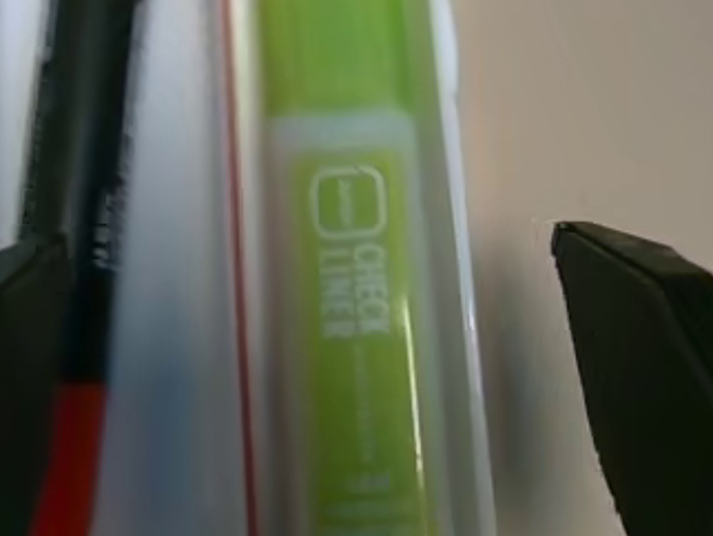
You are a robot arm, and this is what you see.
Along the viewing direction, how far away is point (607, 222) (centimeters)? Round it. Use a full sentence. Answer: Along the camera's viewing axis, point (607, 222) is 16cm out.
So how far away from us is point (184, 191) in this picture (centimeters)? Round it. Use a full sentence. Answer: Point (184, 191) has a depth from the camera of 15cm.
what depth is the light green highlighter at
Answer in centimeters. Round it. Use a full sentence. Answer: From where the picture was taken, the light green highlighter is about 13cm away.
